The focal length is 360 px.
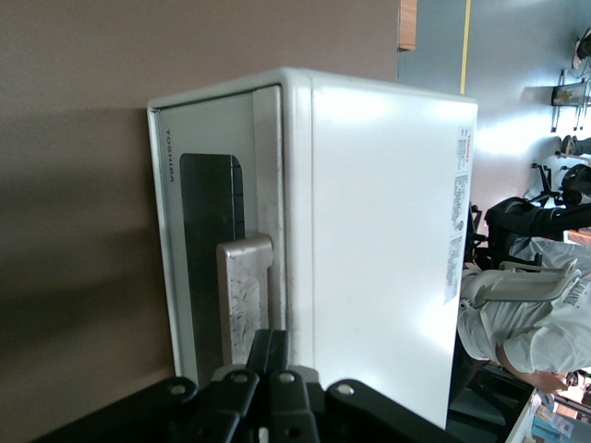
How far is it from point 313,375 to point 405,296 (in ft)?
0.428

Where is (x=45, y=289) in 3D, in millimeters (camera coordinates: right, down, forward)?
(-203, 54, 282)

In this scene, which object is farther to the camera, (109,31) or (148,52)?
(148,52)

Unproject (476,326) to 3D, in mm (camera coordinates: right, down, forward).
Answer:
(774, 458, 1550)

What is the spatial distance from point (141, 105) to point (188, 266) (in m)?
0.148

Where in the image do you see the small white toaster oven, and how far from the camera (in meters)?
[379,250], 0.228 meters

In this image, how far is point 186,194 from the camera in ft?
0.876

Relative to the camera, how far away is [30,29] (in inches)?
9.91

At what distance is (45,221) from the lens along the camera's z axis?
0.903 ft

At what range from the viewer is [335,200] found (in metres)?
0.193

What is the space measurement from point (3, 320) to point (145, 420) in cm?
25.7

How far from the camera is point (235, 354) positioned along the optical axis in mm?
186

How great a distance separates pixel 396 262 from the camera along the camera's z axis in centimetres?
24.4

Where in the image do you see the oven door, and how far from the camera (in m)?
(199, 232), 0.263 m

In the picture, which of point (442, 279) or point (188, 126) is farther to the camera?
point (442, 279)

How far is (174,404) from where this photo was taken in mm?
96

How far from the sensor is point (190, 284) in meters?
0.293

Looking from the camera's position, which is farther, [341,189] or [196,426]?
[341,189]

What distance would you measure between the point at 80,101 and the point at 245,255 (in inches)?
8.27
